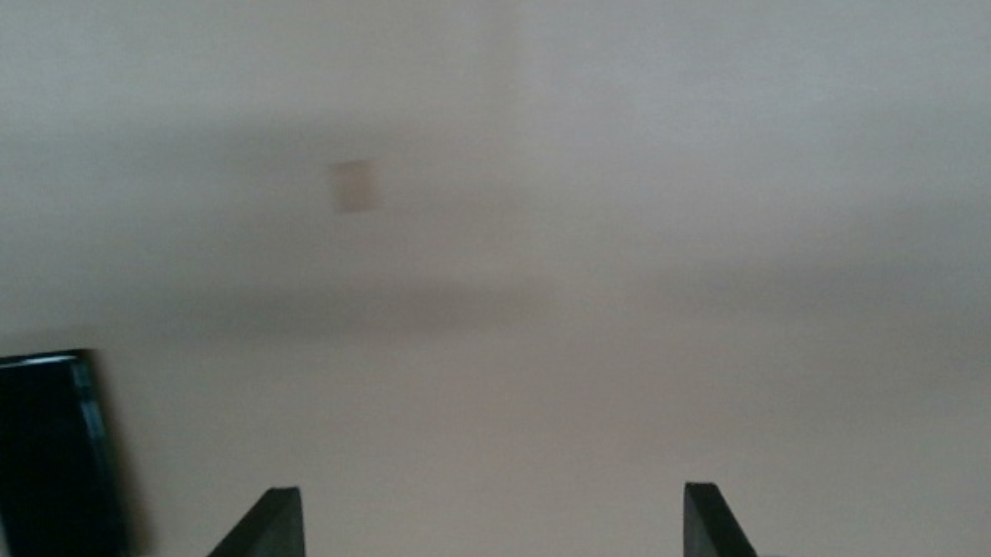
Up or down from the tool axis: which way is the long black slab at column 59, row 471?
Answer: Down.
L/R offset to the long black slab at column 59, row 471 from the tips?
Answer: 28.7 centimetres to the left.
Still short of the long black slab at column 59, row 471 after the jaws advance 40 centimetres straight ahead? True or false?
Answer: False.
